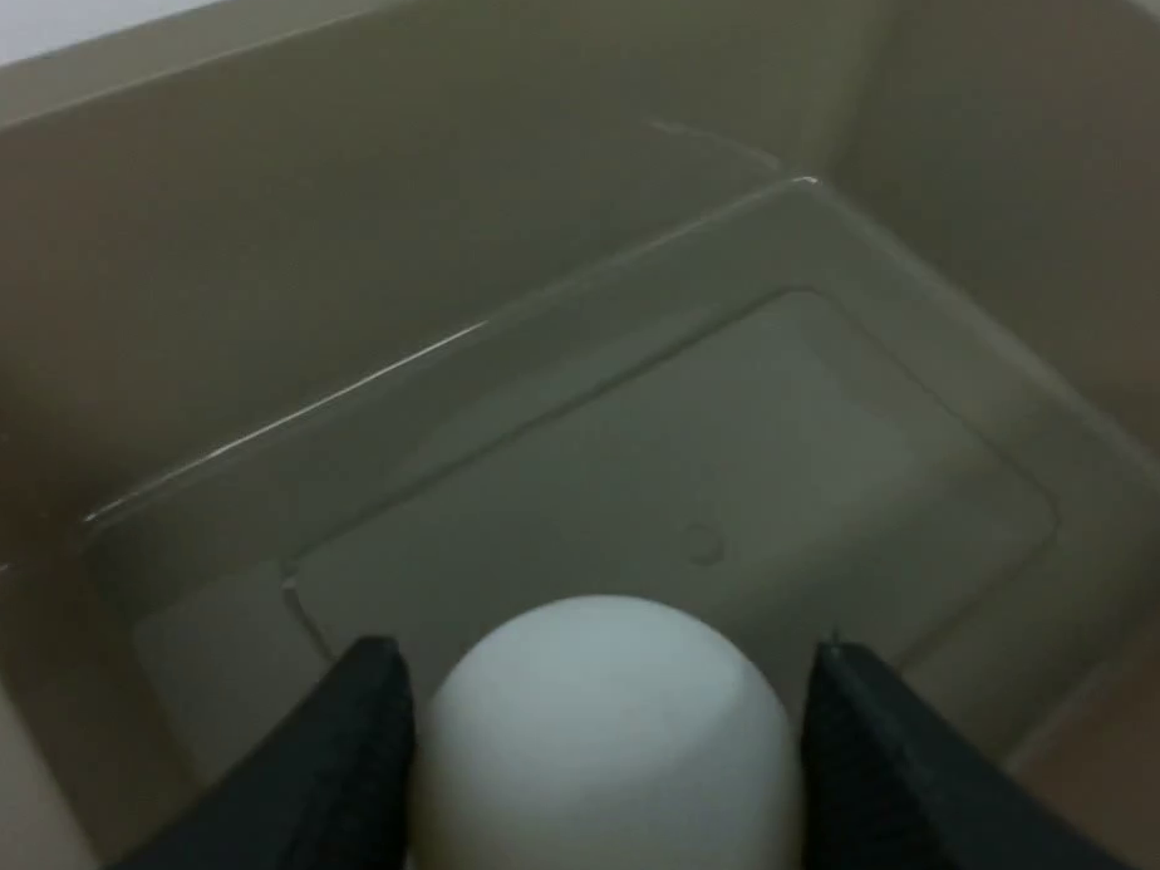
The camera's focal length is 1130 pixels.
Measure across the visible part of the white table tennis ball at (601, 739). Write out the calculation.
True size ≈ 3.7 cm
Opposite edges: (419, 739), (794, 739)
Apparent size = 794 - 419 = 375 px
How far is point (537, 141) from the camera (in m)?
0.272
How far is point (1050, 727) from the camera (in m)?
0.273
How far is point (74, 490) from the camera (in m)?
0.248
